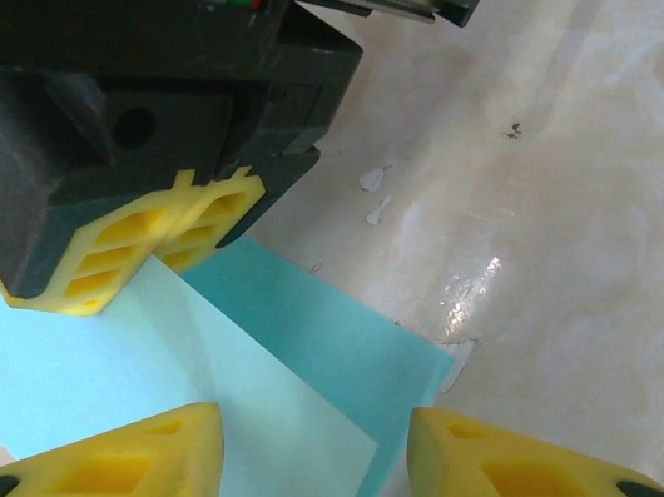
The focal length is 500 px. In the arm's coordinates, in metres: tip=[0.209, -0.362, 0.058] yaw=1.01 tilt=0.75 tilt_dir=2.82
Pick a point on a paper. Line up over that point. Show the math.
Paper: at (298, 496)
Spot straight below the gripper: (316, 430)
Gap right in the picture ≈ -0.004 m
Gap up in the picture ≈ -0.012 m
Picture right, in the arm's axes = (cos(yaw), sin(yaw)) = (cos(1.01), sin(1.01)) = (0.532, 0.847)
Picture up, in the arm's axes = (-sin(yaw), cos(yaw)) = (-0.847, 0.532)
Move = gap right × picture right + gap up × picture up = -0.004 × (0.532, 0.847) + (-0.012) × (-0.847, 0.532) = (0.008, -0.010) m
Goal = tip + move = (0.209, -0.362) + (0.008, -0.010) = (0.217, -0.372) m
Distance to move = √(0.008² + (-0.010)²) = 0.013 m
Lined up before moving (within 0.02 m)? 0.013 < 0.02, so yes
